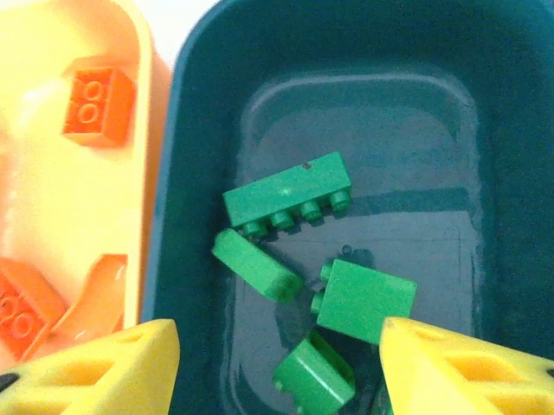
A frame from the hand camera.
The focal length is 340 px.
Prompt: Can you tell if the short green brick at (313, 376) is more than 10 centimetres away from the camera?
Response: yep

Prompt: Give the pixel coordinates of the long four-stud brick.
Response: (287, 206)

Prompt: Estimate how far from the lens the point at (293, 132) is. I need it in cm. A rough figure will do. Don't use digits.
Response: twenty-one centimetres

